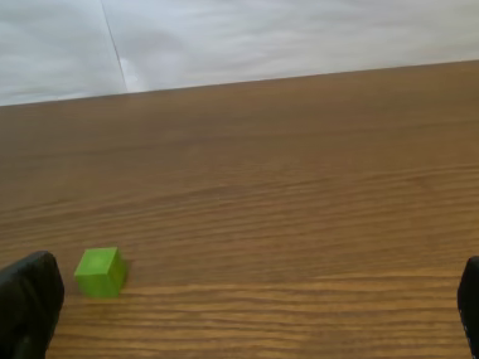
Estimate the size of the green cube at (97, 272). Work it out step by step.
Real size ≈ 3.9 cm
Endpoints: (75, 272), (126, 272)
Apparent size = 126 - 75 = 51 px
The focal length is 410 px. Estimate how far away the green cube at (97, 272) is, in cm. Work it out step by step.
Depth = focal length × real size / apparent size = 410 × 3.9 / 51 = 31.4 cm
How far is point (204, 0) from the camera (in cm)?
58.3
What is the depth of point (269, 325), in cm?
28.3
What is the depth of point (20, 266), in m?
0.087
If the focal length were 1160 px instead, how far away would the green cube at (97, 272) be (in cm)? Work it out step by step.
Depth = focal length × real size / apparent size = 1160 × 3.9 / 51 = 88.7 cm
